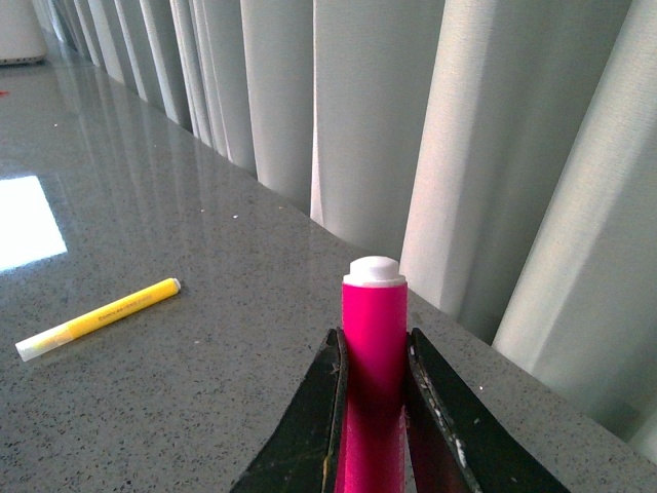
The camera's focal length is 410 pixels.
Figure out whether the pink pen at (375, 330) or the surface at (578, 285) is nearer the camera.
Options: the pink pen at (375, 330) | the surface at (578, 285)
the pink pen at (375, 330)
